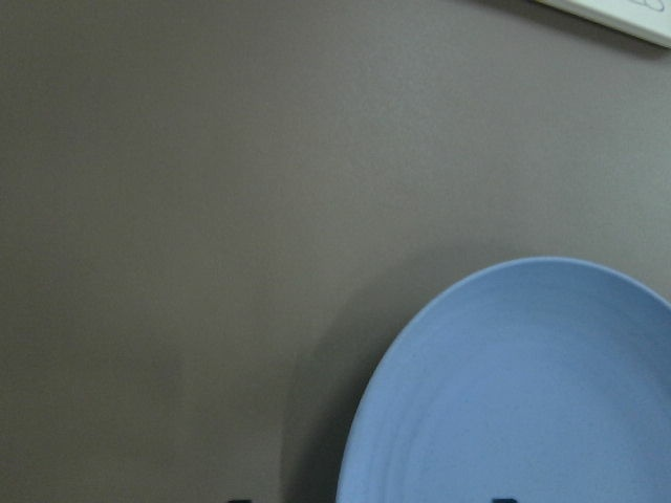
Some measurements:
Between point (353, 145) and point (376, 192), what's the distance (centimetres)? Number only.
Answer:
2.7
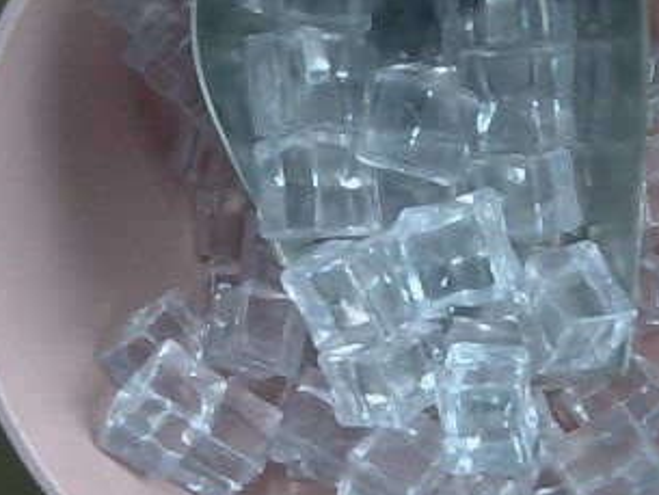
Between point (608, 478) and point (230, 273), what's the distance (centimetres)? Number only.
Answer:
11.9
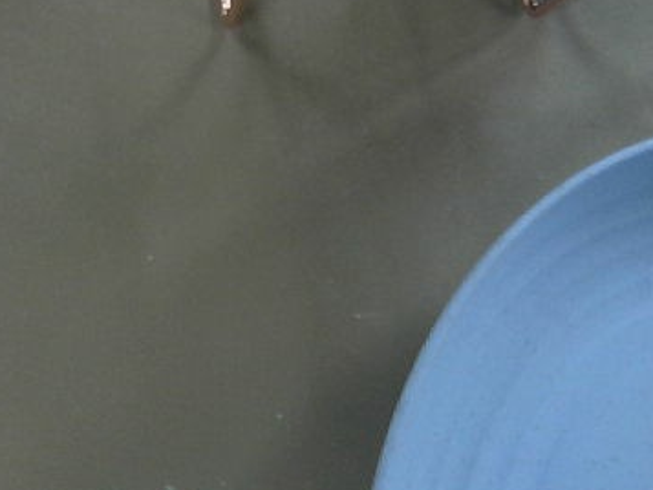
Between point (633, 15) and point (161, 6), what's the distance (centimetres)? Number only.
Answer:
14.2
